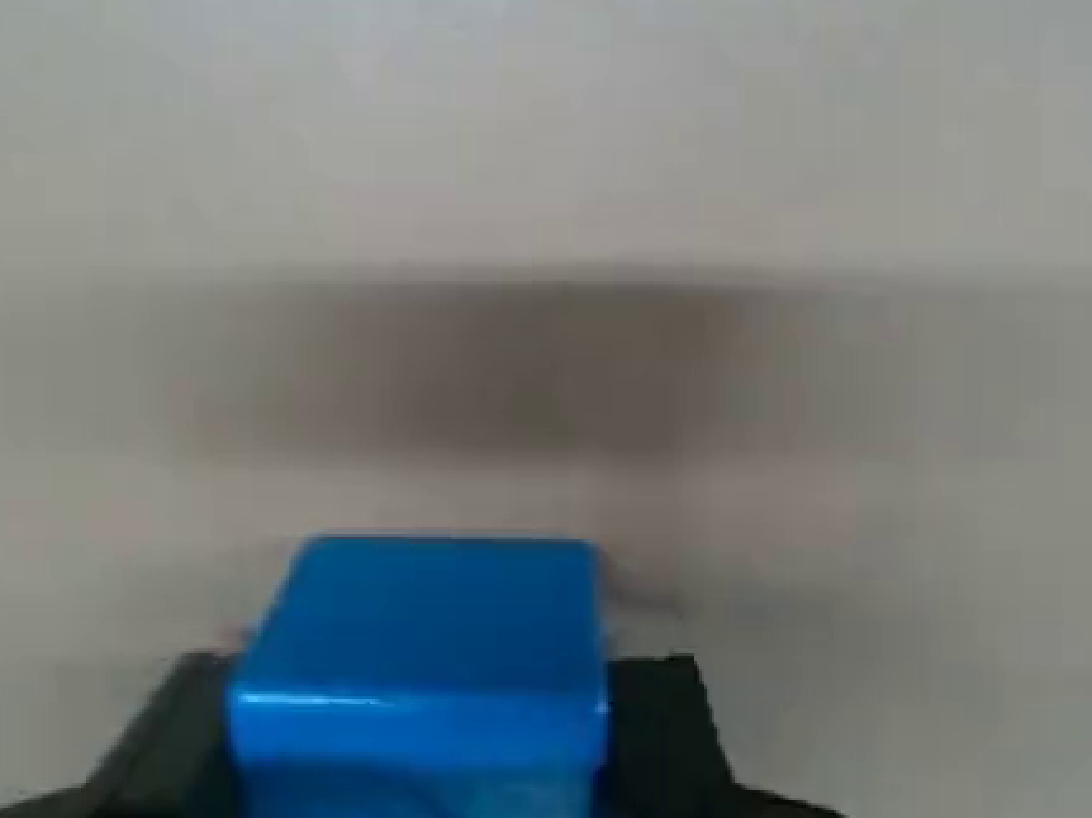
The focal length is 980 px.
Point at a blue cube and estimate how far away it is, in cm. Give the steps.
Location: (421, 743)
Endpoints: (236, 761), (601, 761)
Apparent span = 601 - 236 = 365 px
Actual span: about 4.5 cm
Distance from the camera = focal length * actual span / apparent span = 980 * 4.5 / 365 = 12.1 cm
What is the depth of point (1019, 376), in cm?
15.8
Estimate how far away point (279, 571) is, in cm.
17.1
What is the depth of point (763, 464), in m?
0.163
